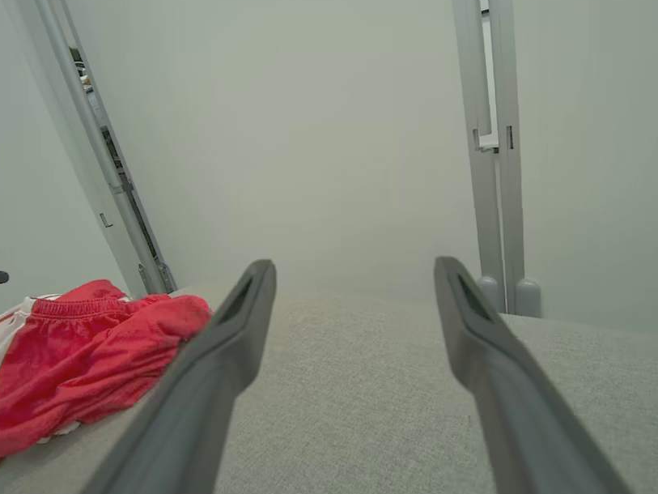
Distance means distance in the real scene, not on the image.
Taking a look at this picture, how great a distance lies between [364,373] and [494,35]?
1.669ft

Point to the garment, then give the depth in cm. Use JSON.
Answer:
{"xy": [66, 363], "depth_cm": 37.1}

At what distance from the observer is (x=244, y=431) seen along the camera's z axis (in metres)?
0.317

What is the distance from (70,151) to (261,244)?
1.575ft

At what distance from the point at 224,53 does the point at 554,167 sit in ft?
2.229

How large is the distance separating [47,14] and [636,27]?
126.6cm

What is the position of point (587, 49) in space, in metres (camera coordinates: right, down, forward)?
(0.341, -0.259, 0.501)

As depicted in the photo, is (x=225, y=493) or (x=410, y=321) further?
(x=410, y=321)

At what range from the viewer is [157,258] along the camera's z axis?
1302 millimetres

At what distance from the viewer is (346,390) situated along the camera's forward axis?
0.331 meters

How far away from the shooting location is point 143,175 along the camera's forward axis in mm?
1196

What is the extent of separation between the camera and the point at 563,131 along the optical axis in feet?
1.819

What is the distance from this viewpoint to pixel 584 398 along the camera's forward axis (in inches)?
10.62

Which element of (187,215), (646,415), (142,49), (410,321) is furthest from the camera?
(187,215)

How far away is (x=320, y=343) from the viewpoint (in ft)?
1.338

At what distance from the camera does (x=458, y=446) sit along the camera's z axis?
25.8cm

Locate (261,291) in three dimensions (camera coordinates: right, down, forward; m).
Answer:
(-0.017, 0.011, 0.102)

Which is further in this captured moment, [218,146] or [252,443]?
[218,146]
